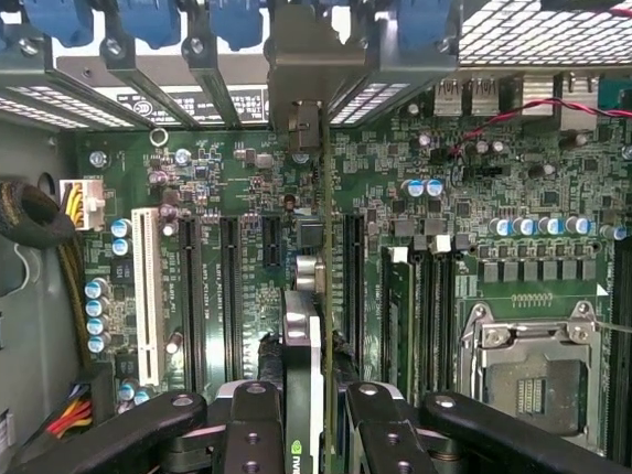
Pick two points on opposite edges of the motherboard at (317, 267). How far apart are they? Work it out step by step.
Physical size ≈ 27.5 cm
Edges: (86, 254), (613, 285)
Size in pixels = √((613 - 86)² + (285 - 254)²) = 528 px
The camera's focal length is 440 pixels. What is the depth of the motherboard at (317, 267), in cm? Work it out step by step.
Distance from the camera = focal length · physical size / size in pixels = 440 · 27.5 / 528 = 22.9 cm
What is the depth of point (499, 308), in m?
0.23
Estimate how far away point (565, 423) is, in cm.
23.0
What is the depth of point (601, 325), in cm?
22.4
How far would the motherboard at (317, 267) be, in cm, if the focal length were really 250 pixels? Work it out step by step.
Distance from the camera = focal length · physical size / size in pixels = 250 · 27.5 / 528 = 13.0 cm
